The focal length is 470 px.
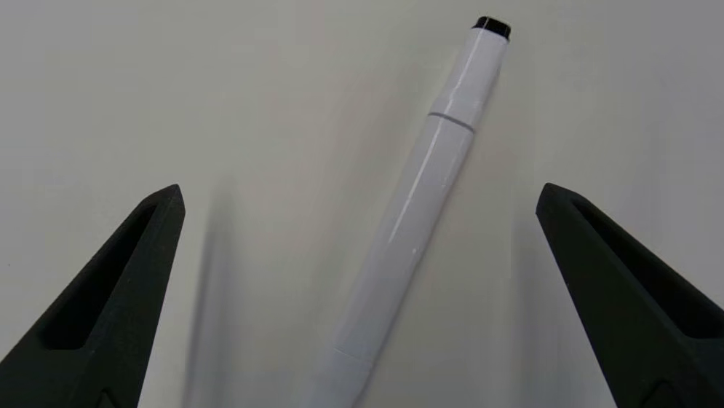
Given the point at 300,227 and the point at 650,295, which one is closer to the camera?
the point at 650,295

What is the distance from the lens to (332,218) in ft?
0.522

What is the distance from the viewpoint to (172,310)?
15.4cm

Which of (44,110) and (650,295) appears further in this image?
(44,110)

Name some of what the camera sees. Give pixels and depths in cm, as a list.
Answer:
- black marker (412, 229): 14.8 cm

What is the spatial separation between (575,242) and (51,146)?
168 mm

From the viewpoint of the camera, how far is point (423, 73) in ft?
0.542

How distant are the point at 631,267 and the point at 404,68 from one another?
100 millimetres

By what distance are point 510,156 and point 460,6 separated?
0.181ft

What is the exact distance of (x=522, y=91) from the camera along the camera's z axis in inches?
6.52

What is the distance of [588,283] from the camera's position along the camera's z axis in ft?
0.333

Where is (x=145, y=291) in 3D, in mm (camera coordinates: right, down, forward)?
(-43, 17, 90)

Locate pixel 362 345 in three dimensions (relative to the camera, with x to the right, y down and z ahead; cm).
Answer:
(0.0, 4.4, 14.3)

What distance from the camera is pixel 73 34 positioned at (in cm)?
16.3

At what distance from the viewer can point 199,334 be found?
15.4cm

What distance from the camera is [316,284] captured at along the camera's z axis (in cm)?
15.7

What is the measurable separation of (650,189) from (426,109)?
0.259 ft
